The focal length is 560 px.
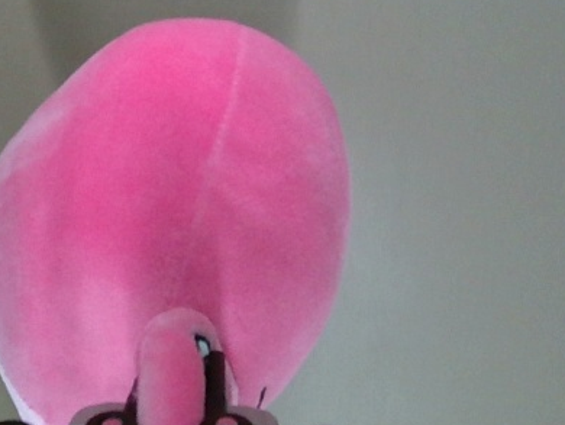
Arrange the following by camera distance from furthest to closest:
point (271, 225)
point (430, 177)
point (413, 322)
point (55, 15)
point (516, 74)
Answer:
1. point (413, 322)
2. point (430, 177)
3. point (516, 74)
4. point (55, 15)
5. point (271, 225)

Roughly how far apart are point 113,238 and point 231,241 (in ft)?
0.104

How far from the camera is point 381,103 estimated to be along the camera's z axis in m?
0.361

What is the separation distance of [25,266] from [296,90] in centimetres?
9.7

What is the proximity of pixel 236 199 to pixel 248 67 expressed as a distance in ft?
0.142

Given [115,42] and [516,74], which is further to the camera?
[516,74]

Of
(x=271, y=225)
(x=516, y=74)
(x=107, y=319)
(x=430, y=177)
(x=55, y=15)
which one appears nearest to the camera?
(x=107, y=319)

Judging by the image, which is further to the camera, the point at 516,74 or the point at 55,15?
the point at 516,74

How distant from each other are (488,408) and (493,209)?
183 mm

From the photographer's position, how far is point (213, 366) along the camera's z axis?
14.8 cm

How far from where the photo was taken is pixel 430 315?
437 millimetres

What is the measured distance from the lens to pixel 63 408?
0.478 ft

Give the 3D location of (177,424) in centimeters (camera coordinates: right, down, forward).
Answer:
(-2.1, 4.3, 11.3)

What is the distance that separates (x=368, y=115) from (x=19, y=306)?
264 mm

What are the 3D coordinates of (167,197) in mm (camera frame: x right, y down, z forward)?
(-31, -4, 149)

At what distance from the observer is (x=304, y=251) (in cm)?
16.8

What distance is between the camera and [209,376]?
0.145 meters

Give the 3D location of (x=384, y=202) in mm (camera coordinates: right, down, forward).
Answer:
(68, -7, 393)

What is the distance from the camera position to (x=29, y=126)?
16.6 centimetres

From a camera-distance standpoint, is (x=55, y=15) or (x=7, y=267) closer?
(x=7, y=267)

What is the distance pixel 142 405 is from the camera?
0.381 feet

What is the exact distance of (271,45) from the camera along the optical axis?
0.185m

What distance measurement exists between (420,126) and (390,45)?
57 millimetres
